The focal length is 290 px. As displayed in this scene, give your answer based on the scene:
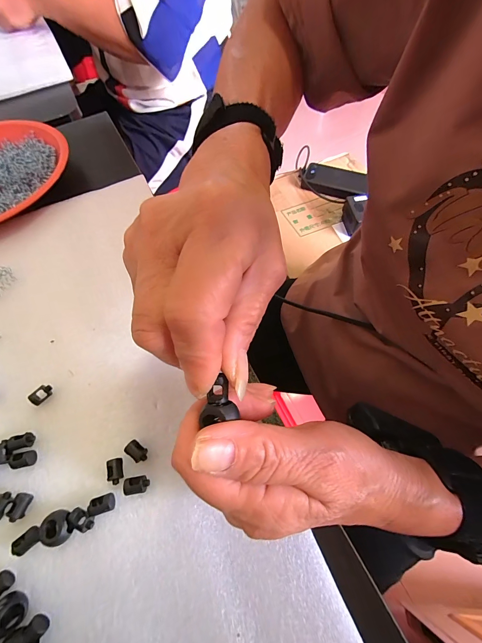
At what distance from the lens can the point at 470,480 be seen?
167 millimetres

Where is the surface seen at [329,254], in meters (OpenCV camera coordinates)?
(0.136, -0.104, 0.454)

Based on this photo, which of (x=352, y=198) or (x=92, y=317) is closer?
(x=92, y=317)

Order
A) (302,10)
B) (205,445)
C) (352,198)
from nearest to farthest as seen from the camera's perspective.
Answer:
(205,445) → (302,10) → (352,198)

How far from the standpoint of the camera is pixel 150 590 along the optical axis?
16.2cm

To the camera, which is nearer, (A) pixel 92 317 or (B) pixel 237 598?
(B) pixel 237 598

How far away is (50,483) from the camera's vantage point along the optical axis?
0.189 m

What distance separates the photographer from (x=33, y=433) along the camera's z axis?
0.203 meters

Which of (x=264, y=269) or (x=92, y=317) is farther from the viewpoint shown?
(x=92, y=317)

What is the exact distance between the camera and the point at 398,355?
278mm

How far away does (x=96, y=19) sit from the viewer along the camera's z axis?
53.6cm

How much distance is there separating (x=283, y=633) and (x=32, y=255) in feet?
1.117

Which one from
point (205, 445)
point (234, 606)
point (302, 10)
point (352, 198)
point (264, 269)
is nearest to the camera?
point (205, 445)

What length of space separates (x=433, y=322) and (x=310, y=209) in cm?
52.9

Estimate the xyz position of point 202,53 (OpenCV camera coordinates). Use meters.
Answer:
(-0.087, -0.602, 0.662)

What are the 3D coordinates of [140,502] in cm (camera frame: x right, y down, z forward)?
(-6.2, 11.1, 18.1)

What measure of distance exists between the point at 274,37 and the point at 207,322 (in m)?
0.249

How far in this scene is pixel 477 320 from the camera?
193 mm

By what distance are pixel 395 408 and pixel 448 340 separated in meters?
0.108

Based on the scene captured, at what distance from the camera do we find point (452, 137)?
16.9 centimetres

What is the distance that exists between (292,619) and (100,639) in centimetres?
10.0

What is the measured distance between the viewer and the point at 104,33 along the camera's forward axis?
55.1 centimetres

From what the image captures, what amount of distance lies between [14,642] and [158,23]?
78.0 cm
